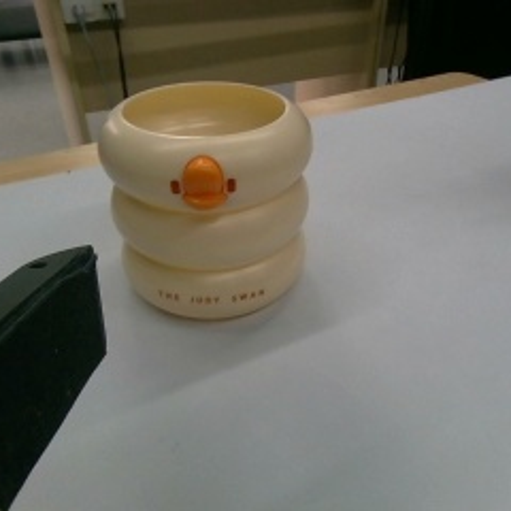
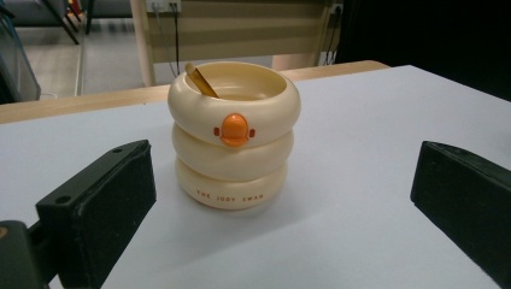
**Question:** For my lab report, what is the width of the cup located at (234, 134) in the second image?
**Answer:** It's about 3.8 in across.

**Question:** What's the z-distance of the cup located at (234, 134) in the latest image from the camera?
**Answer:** The camera is 6.6 in from the cup located at (234, 134) in the latest image.

